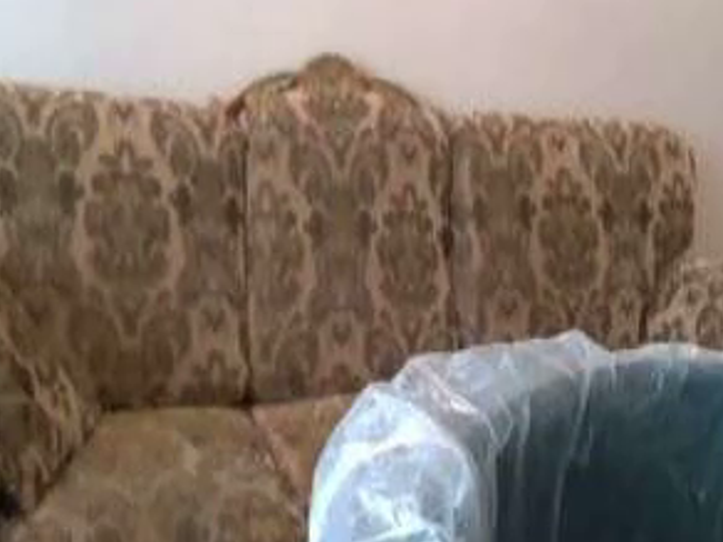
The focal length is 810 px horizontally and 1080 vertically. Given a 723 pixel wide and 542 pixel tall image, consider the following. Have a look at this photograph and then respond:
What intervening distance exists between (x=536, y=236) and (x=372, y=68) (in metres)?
0.576

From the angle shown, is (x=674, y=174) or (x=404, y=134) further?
(x=674, y=174)

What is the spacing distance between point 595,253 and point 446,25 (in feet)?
2.113

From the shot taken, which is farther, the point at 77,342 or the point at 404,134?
the point at 404,134

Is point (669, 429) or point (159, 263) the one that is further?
point (159, 263)

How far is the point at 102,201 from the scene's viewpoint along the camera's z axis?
1.745m

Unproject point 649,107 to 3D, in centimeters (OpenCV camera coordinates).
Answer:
(92.8, -39.1, 257.4)

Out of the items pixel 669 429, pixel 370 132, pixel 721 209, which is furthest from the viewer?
pixel 721 209

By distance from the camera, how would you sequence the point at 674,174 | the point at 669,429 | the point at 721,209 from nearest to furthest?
the point at 669,429
the point at 674,174
the point at 721,209

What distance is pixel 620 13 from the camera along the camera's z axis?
2498 millimetres

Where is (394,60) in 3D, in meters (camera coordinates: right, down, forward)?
(0.096, -0.439, 2.274)

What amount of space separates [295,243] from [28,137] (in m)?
0.597

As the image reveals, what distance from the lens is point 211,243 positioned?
1831 millimetres

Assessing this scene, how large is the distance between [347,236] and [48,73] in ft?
2.569

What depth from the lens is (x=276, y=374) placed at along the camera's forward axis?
185.8 cm

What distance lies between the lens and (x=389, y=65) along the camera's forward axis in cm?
227.3

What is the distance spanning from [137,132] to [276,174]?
0.319 metres

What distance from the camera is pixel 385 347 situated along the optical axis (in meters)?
1.940

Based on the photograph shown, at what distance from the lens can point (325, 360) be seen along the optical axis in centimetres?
189.4

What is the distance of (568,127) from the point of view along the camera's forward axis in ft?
7.149

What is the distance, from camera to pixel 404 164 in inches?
79.02

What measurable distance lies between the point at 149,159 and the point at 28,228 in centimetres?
27.5

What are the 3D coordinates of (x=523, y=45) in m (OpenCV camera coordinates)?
(0.484, -0.499, 2.401)
